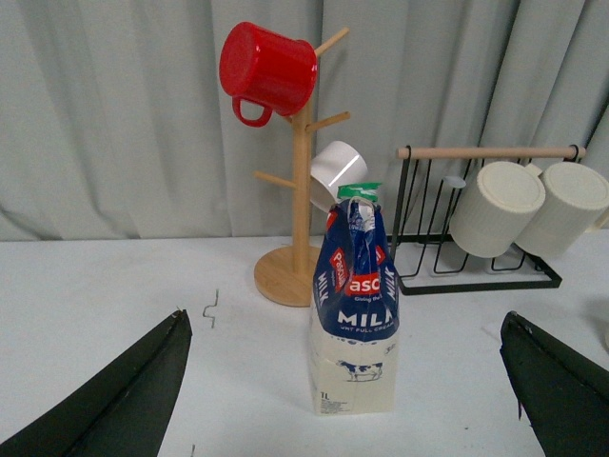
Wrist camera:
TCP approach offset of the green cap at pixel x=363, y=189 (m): 0.180
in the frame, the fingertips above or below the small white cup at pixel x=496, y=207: below
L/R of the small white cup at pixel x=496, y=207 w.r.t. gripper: right
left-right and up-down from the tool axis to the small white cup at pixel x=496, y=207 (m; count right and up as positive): [+0.197, -0.109]
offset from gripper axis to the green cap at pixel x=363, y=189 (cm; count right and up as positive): [+3.4, -4.2]
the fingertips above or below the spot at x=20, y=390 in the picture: above
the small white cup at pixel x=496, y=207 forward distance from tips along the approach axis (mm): 290
